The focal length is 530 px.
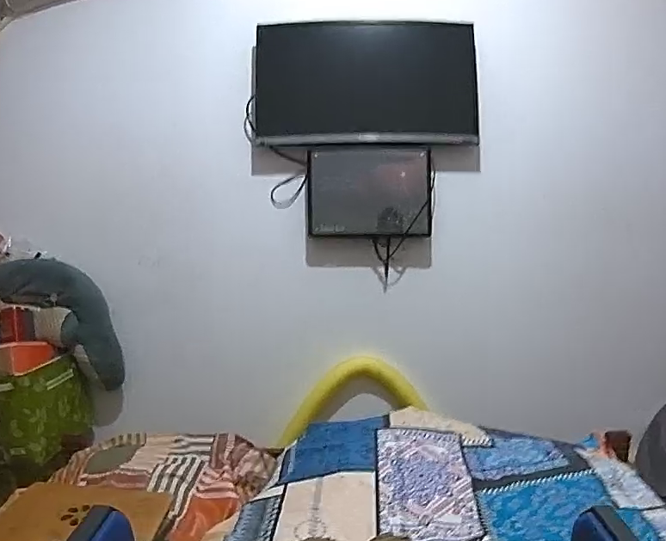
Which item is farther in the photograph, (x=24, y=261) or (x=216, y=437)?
(x=24, y=261)

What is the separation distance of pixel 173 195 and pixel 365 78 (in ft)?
2.441

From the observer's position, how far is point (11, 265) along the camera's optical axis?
162.7cm

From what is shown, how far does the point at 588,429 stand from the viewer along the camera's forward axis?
177.4 cm

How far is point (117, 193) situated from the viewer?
1.763 m

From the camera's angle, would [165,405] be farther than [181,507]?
Yes

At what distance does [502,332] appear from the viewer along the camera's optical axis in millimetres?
1755

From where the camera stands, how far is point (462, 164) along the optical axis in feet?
5.635

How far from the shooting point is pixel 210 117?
1.738 m

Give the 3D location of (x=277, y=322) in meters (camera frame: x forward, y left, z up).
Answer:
(1.776, 0.187, -0.174)

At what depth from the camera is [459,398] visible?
5.834 feet

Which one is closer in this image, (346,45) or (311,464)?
(311,464)

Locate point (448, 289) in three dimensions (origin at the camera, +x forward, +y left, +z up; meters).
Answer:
(1.751, -0.386, -0.058)

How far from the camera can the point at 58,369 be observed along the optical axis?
5.134 feet

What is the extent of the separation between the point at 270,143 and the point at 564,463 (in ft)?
4.207

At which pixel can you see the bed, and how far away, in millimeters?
[532,511], 733 millimeters

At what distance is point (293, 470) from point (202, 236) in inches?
39.56

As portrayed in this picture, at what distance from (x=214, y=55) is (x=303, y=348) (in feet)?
3.522
